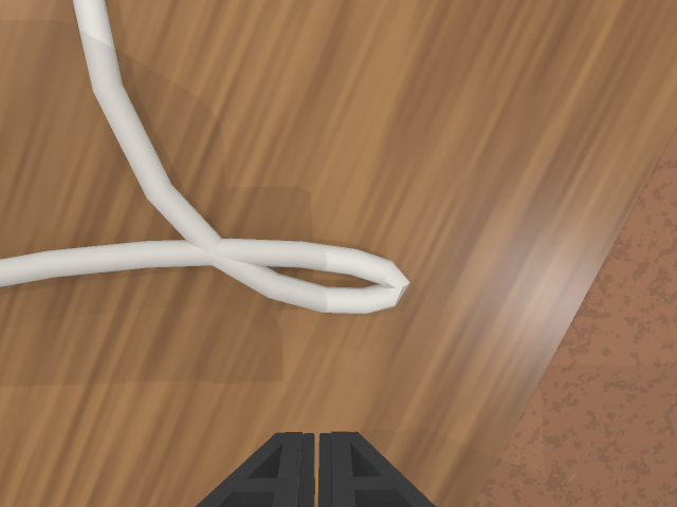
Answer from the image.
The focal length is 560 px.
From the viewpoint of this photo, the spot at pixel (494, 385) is 13.2 cm away.
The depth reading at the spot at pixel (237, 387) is 12.9 cm.
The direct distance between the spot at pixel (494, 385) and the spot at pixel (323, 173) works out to 6.4 cm.
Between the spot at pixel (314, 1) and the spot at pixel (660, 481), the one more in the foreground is the spot at pixel (314, 1).
